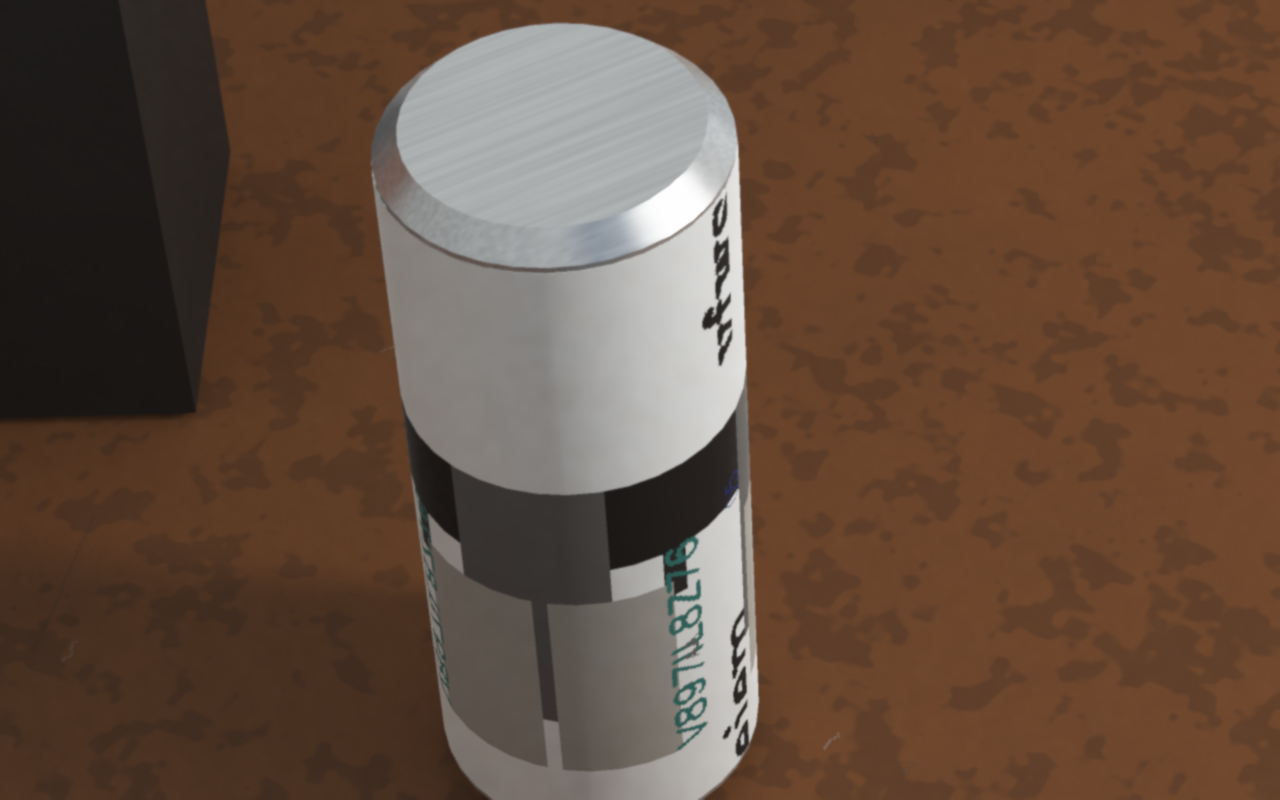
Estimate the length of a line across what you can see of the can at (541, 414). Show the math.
Real span ≈ 5.2 cm
Edge pixels: (404, 419), (747, 407)
Span in the image = √((747 - 404)² + (419 - 407)²) = 343 px
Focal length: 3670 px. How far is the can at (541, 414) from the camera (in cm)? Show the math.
Depth = focal length · real span / span in the image = 3670 · 5.2 / 343 = 55.6 cm
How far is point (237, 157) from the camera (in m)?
0.732
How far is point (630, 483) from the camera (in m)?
0.546
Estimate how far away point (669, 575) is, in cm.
56.3
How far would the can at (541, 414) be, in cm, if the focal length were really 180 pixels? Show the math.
Depth = focal length · real span / span in the image = 180 · 5.2 / 343 = 2.7 cm
